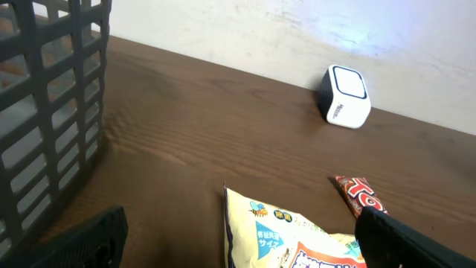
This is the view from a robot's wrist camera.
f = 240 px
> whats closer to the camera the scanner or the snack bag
the snack bag
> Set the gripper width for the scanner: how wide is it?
about 119 millimetres
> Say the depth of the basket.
about 139 millimetres
